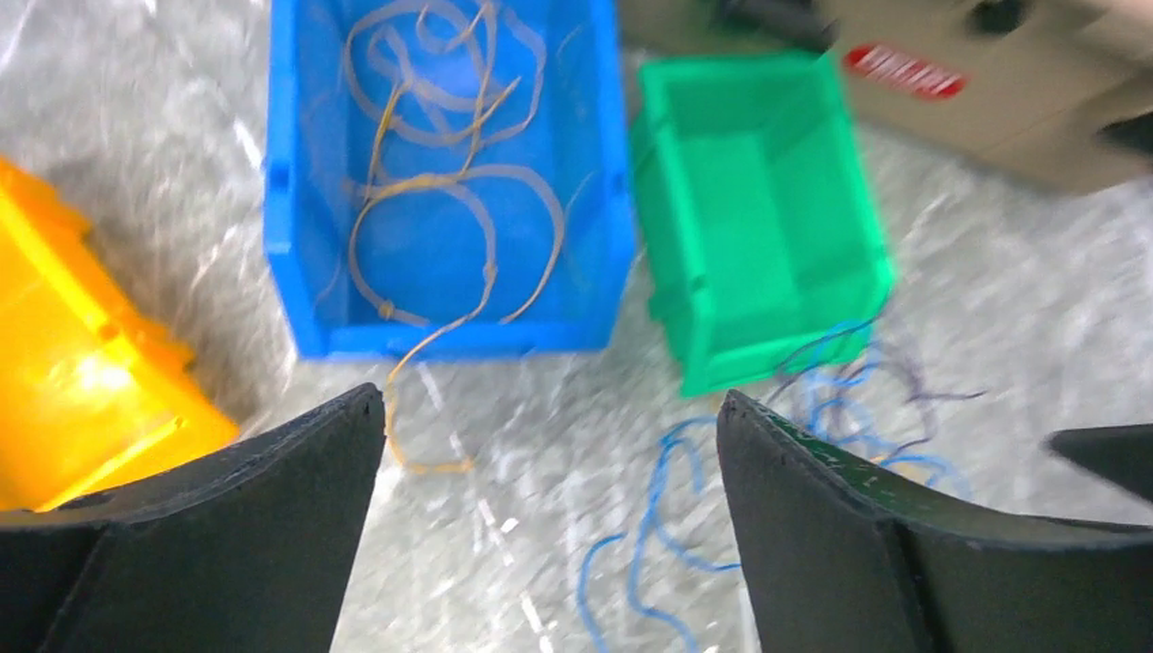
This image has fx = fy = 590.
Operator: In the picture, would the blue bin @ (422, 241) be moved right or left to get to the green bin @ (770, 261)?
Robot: right
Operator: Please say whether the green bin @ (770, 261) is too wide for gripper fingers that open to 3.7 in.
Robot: yep
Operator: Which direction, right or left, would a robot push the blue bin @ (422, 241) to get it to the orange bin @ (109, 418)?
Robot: left
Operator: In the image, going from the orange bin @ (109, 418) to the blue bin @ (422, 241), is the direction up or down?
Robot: up
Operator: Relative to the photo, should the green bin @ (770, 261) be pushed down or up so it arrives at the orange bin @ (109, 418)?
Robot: down
